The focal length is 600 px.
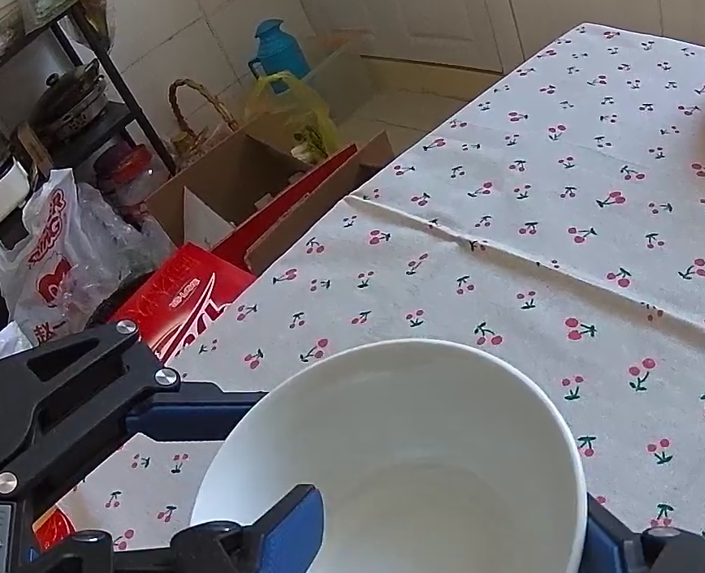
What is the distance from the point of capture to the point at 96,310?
42.80 inches

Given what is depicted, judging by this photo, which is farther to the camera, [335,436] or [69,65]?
[69,65]

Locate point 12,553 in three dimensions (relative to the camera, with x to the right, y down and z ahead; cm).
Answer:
(-9.2, 6.5, 13.0)

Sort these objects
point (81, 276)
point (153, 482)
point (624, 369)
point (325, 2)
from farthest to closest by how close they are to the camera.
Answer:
point (325, 2), point (81, 276), point (153, 482), point (624, 369)

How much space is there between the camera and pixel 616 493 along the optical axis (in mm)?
223

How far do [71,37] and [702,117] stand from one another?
163.7cm

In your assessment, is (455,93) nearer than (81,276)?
No

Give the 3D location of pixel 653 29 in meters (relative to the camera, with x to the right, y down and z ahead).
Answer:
(0.571, -0.534, 1.023)

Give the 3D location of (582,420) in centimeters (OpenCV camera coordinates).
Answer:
(10.3, 6.0, 25.4)

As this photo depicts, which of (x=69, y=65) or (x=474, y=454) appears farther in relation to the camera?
(x=69, y=65)

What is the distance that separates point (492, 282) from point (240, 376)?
158 mm

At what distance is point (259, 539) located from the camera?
101 millimetres

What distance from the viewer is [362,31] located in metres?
1.771

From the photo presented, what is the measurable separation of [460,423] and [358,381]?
0.030m

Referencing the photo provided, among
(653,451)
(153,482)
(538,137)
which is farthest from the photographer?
(538,137)

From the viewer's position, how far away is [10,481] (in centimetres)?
14.7

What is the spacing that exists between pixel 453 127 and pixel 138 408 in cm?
35.5

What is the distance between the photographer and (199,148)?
135.2 centimetres

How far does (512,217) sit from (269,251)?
0.526m

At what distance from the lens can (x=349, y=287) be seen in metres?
0.375

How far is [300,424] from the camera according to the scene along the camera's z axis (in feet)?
0.543

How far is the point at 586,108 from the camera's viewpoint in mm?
419

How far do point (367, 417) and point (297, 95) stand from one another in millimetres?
1305
